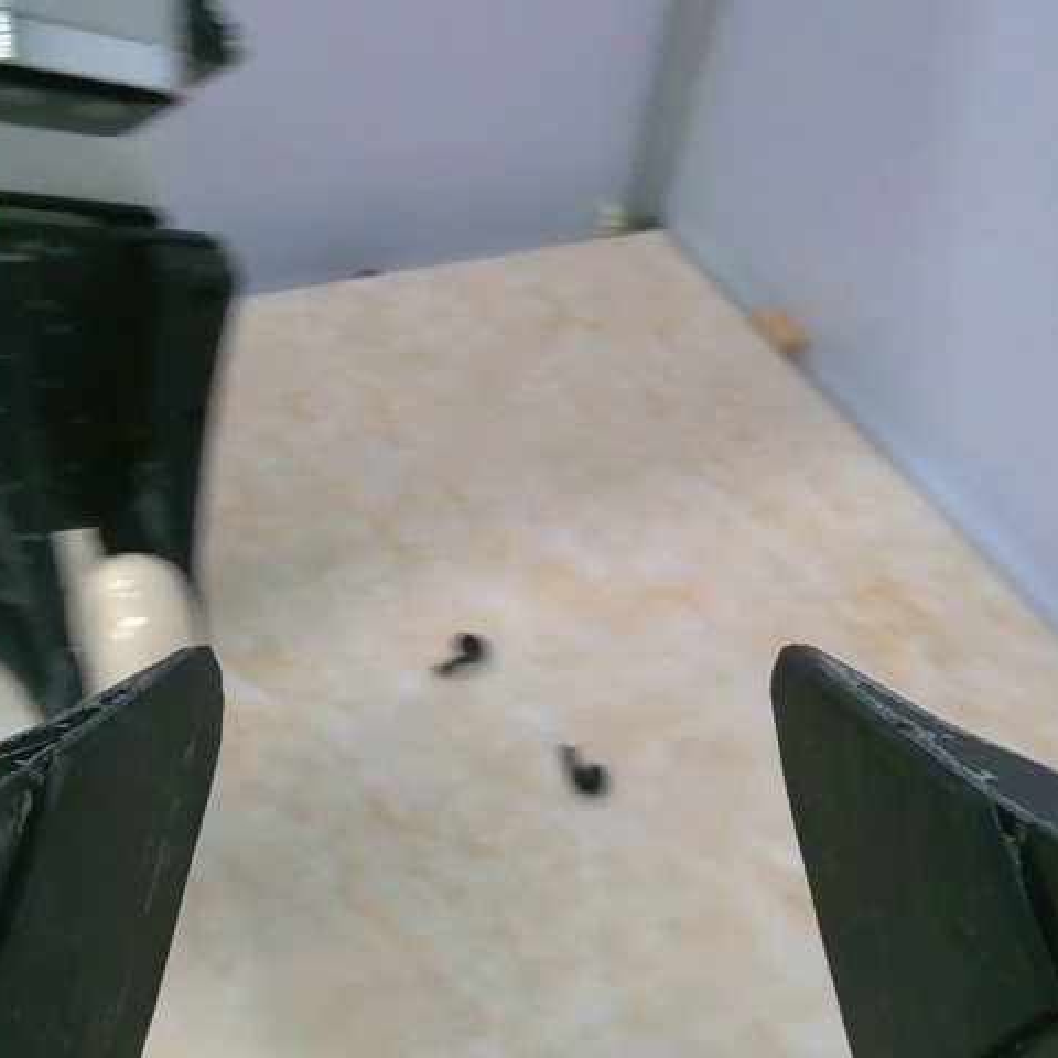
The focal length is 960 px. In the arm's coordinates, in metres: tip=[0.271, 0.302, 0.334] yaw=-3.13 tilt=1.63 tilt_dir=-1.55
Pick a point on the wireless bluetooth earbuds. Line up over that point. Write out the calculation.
Wireless bluetooth earbuds: pixel (463, 653)
Spot straight below the gripper: below the picture
Error right in the picture ≈ 0.019 m
Error up in the picture ≈ 0.232 m
Picture right, in the arm's axes = (cos(yaw), sin(yaw)) = (cos(-3.13), sin(-3.13)) = (-1.000, -0.012)
Picture up, in the arm's axes = (-sin(yaw), cos(yaw)) = (0.012, -1.000)
Move = error right × picture right + error up × picture up = 0.019 × (-1.000, -0.012) + 0.232 × (0.012, -1.000) = (-0.016, -0.232) m
New position = tip + move = (0.271, 0.302) + (-0.016, -0.232) = (0.255, 0.070) m
Distance to move = √((-0.016)² + (-0.232)²) = 0.233 m
Lined up before the move (within 0.02 m)? 0.233 ≥ 0.02, so no
